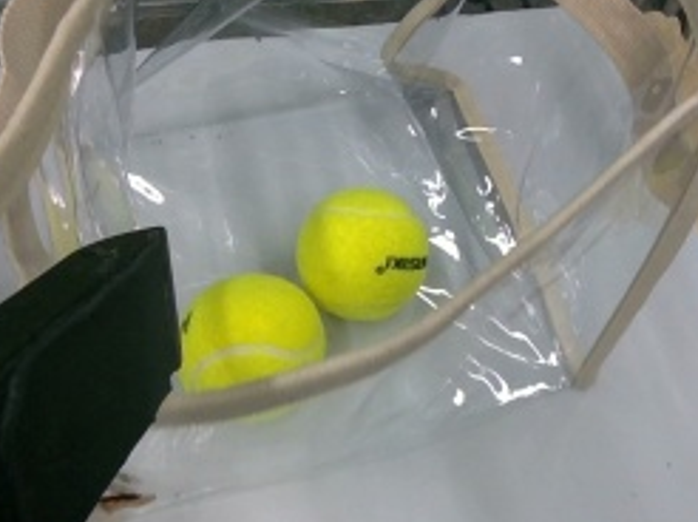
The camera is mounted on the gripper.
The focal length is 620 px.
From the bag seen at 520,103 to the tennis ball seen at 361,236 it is seventeen centimetres.
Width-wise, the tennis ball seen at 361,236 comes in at seven centimetres.
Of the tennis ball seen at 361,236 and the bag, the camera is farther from the bag.
